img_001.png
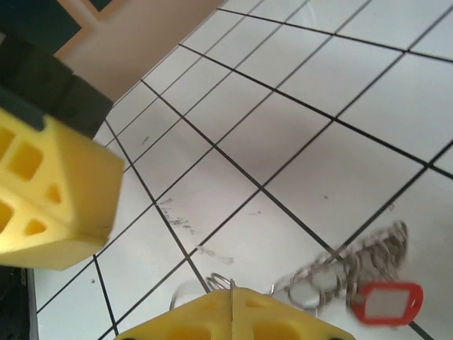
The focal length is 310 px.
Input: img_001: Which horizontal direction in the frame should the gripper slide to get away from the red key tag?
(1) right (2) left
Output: 2
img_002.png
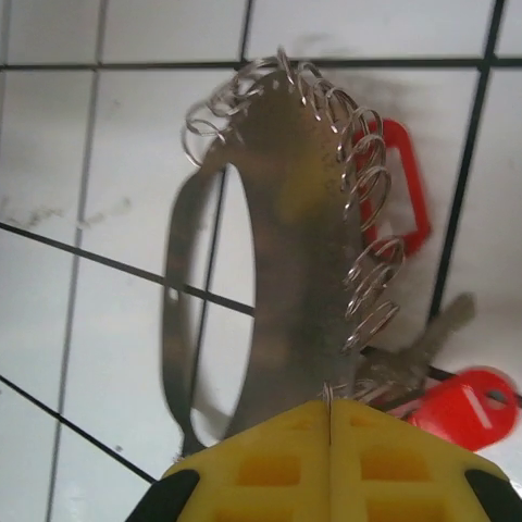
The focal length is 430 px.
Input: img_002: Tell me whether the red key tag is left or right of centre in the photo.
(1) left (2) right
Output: 2
